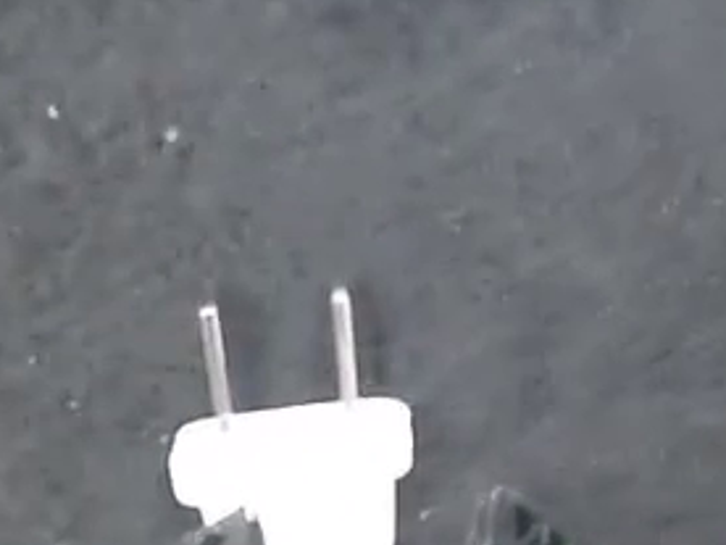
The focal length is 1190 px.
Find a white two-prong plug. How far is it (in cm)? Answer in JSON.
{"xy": [314, 469], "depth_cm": 11.5}
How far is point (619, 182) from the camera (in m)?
0.124
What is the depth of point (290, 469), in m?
0.116
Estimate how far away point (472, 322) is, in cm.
12.6
